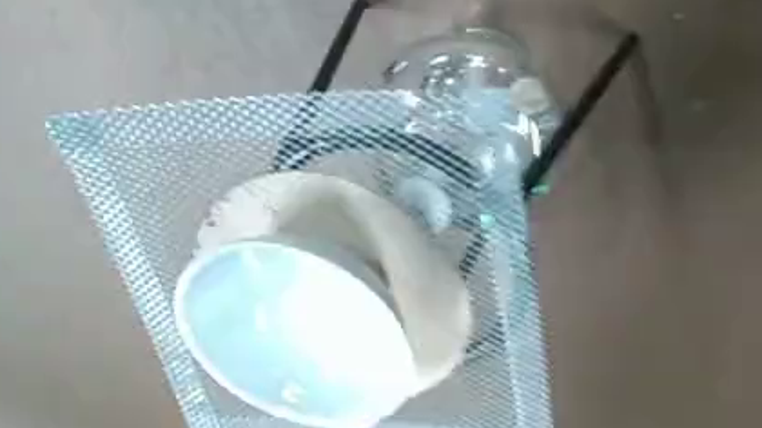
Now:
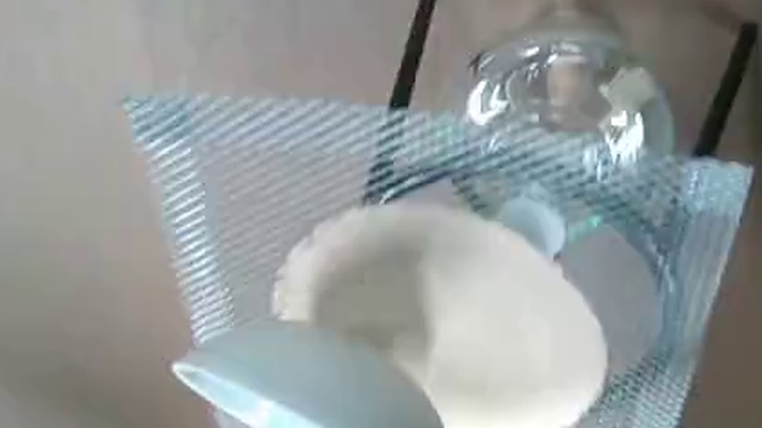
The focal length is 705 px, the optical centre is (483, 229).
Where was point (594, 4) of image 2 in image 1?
[496, 23]
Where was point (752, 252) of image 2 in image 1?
[662, 242]
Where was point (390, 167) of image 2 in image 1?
[281, 148]
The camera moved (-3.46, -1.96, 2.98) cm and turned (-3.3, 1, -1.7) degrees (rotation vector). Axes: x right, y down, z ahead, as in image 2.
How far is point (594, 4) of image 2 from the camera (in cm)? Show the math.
In image 1: (496, 23)
Lens distortion: small
Without the rotation = (496, 23) rotated by (3.3, -1, 1.7) degrees = (491, -22)
Disparity in x = 491 − 594 = -103 px
Pixels from centre = 491 − 483 = 8 px
Depth = (focal length × move right − pixels from centre × move ahead) / disparity = (705 × (-3.46) − 8 × 2.98) / (-103) = (-2439.3 − 23.84) / (-103) = -2463.14 / (-103) = 23.9 cm
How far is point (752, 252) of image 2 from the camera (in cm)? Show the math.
In image 1: (662, 242)
Lens distortion: small
Without the rotation = (662, 242) rotated by (3.3, -1, 1.7) degrees = (649, 207)
Disparity in x = 649 − 752 = -103 px
Pixels from centre = 649 − 483 = 166 px
Depth = (focal length × move right − pixels from centre × move ahead) / disparity = (705 × (-3.46) − 166 × 2.98) / (-103) = (-2439.3 − 494.68) / (-103) = -2933.98 / (-103) = 28.5 cm
